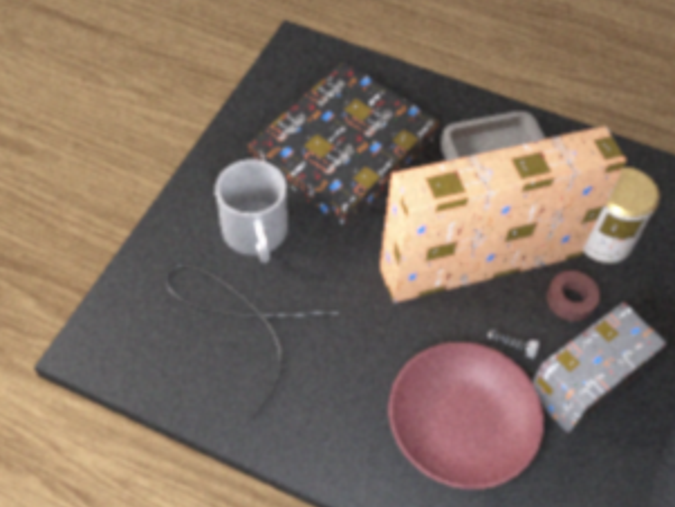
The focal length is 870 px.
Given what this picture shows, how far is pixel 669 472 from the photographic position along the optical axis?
925 mm

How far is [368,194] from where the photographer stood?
3.769 ft

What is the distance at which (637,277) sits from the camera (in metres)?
1.117

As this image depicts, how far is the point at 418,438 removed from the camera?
0.985m

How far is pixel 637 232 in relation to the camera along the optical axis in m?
1.072

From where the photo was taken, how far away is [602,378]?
3.140 ft

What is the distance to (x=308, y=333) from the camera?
106.2 cm

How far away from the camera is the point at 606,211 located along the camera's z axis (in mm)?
1050

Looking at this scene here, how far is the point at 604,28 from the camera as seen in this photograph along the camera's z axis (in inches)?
94.49
